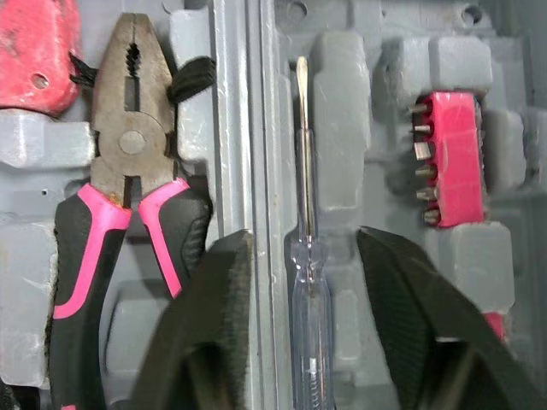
1. What's the camera depth reading for the pink-and-black pliers near (132, 143)? Answer in m. Tell me briefly.
It's roughly 0.107 m from the lens.
2. Is the point at (192, 260) less than 0.05 m away from where the picture was taken? Yes or no?
No.
3. Work out how far the point at (393, 24) is from the camera's viewpoint. Answer in m. Tell me briefly.
0.125 m from the camera.
